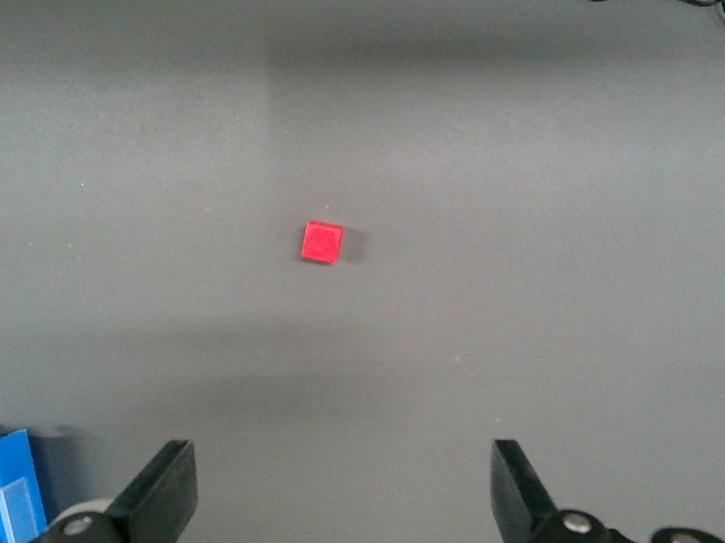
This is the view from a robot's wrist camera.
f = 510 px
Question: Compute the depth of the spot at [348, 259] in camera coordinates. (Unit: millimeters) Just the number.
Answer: 553

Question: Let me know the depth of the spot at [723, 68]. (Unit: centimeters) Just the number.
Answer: 50.5

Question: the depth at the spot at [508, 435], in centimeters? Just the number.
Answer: 57.7

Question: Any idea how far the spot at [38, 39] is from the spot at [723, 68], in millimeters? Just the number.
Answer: 704

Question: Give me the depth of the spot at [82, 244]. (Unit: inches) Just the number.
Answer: 22.2

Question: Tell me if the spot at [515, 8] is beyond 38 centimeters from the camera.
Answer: yep

